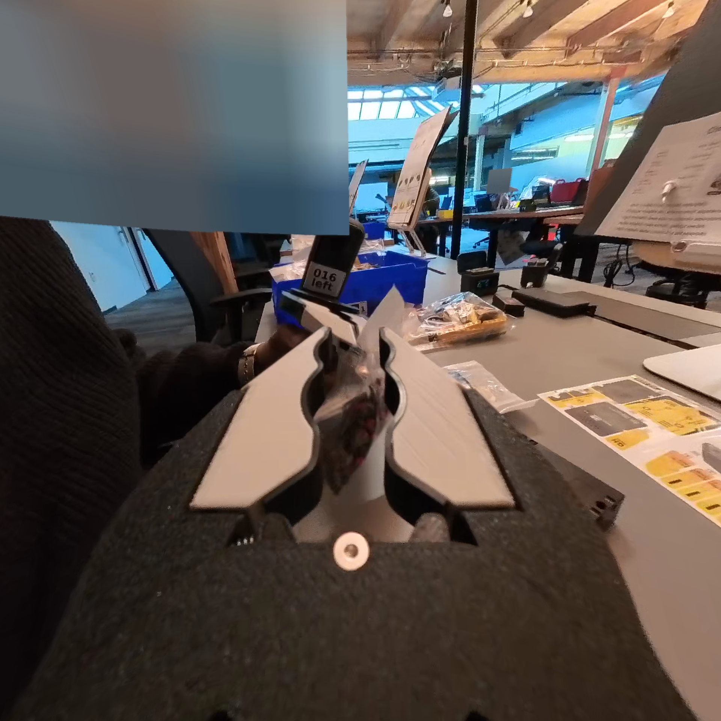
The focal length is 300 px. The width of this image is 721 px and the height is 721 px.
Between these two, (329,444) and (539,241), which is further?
(539,241)

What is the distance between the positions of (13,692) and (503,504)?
0.790 feet

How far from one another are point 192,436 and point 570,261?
2.97m

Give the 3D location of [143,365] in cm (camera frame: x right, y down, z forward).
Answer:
(-24.4, 0.6, 34.0)

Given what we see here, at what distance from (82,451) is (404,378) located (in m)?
0.23

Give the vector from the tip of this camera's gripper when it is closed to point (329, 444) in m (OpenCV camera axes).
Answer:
(-0.018, 0.061, 0.017)

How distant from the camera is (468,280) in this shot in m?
0.67

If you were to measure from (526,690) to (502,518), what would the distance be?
26 millimetres

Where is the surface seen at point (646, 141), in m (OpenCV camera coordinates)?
(0.349, -0.267, 0.369)

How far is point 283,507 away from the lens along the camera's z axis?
0.218ft

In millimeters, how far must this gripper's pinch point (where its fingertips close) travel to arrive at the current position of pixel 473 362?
288

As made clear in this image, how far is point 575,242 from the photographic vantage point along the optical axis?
2.28 m

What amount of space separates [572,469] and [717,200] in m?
0.31

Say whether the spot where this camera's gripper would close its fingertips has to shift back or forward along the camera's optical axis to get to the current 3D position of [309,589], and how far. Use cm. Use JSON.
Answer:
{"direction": "back", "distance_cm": 10.5}

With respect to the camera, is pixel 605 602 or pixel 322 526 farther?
pixel 322 526

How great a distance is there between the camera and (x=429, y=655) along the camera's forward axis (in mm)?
41

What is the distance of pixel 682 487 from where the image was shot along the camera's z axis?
0.22 metres

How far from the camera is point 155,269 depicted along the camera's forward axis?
4.83 meters

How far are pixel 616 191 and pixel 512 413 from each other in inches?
13.10

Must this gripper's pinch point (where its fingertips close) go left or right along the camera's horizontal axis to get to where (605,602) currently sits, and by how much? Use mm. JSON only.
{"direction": "right", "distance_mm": 40}

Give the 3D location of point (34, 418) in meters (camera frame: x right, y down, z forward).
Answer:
(-0.199, 0.036, 0.185)

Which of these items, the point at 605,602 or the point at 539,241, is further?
the point at 539,241

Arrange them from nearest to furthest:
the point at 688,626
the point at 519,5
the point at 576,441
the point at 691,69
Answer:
the point at 688,626 < the point at 576,441 < the point at 691,69 < the point at 519,5

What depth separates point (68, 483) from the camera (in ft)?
0.61

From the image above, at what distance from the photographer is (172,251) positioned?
1107mm

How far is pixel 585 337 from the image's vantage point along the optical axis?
453mm

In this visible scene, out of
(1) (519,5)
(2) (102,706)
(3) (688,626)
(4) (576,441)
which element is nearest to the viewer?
(2) (102,706)
